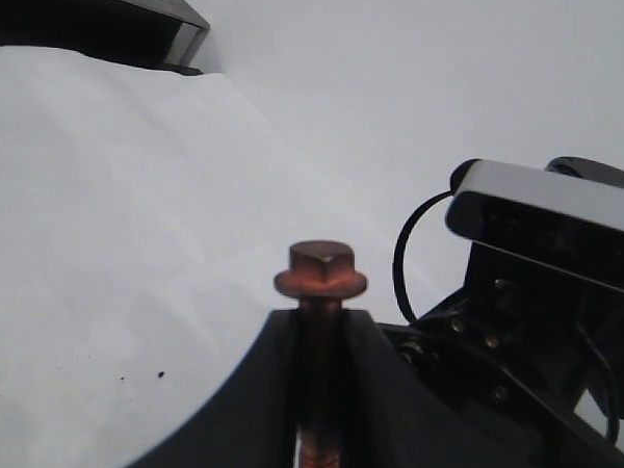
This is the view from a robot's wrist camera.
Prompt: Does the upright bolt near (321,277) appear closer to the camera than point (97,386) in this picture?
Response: Yes.

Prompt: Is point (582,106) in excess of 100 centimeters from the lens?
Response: No.

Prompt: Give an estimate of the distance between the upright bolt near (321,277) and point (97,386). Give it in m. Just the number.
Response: 0.241

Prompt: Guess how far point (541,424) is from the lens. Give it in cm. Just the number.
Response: 15.4

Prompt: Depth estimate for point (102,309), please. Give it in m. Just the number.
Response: 0.338

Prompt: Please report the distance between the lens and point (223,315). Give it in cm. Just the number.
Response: 40.7

